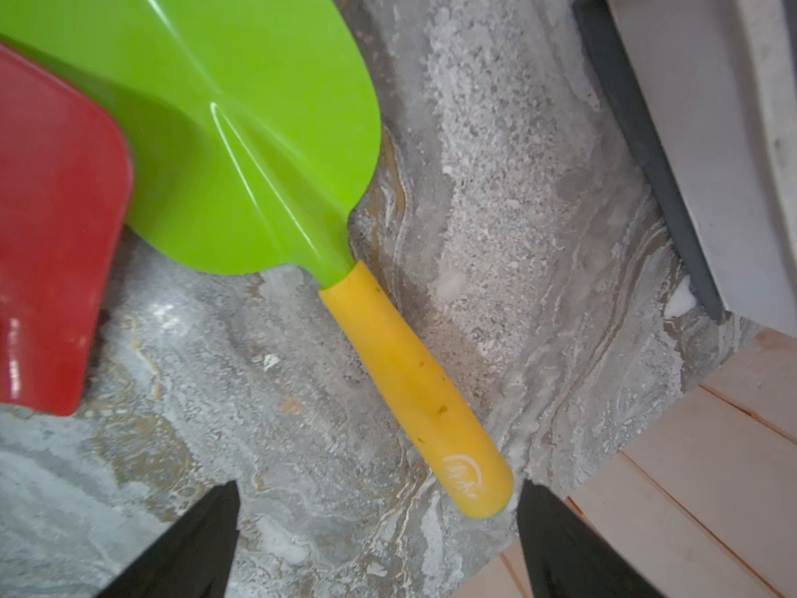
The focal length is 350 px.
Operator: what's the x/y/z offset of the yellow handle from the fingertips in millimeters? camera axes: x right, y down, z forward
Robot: (11, -25, 19)
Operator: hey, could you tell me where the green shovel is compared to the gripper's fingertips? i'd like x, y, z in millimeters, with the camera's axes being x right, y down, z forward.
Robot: (-41, -93, -3)
